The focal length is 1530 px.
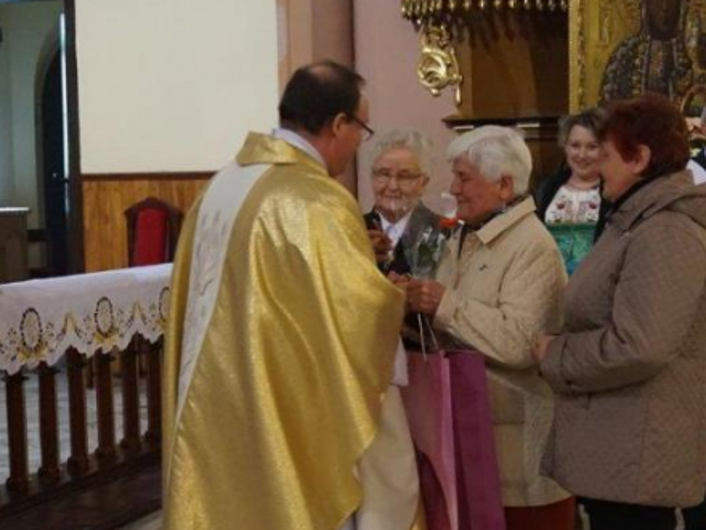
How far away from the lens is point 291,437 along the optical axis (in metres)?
3.29

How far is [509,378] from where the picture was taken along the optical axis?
11.9ft

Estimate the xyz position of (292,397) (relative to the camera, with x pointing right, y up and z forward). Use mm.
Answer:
(-129, -284, 3281)

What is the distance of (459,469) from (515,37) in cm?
452

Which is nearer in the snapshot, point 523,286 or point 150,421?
point 523,286

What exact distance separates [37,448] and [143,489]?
126cm

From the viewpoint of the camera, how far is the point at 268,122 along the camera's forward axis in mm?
9101

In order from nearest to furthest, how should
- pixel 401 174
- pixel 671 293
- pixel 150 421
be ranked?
pixel 671 293
pixel 401 174
pixel 150 421

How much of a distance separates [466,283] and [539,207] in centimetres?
195

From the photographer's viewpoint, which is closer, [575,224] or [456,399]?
[456,399]

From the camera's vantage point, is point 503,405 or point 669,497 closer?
point 669,497

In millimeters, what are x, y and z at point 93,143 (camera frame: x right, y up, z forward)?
(-1606, 750, 9585)

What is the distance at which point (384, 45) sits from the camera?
871 centimetres

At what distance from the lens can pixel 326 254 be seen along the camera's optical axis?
3.23 m

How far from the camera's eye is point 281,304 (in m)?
3.26

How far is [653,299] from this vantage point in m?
3.02

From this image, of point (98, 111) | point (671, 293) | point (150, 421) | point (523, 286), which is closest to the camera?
point (671, 293)

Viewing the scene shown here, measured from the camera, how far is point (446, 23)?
7787 millimetres

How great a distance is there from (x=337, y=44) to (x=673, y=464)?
594 centimetres

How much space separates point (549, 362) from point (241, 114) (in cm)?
619

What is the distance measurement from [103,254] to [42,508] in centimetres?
476

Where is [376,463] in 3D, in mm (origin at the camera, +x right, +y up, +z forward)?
(51, -440, 3381)

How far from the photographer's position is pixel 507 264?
11.8 feet
